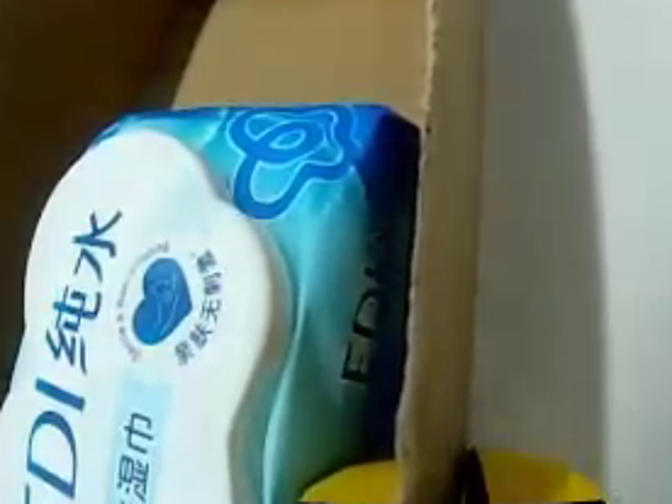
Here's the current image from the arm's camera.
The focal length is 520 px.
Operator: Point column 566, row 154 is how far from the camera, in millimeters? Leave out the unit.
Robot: 138
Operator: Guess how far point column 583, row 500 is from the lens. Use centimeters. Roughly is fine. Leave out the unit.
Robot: 7
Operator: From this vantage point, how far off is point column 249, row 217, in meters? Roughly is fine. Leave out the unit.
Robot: 0.10
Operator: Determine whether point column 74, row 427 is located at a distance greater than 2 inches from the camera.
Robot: Yes.
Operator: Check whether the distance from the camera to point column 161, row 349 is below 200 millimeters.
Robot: Yes.
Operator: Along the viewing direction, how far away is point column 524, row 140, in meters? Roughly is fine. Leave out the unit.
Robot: 0.14
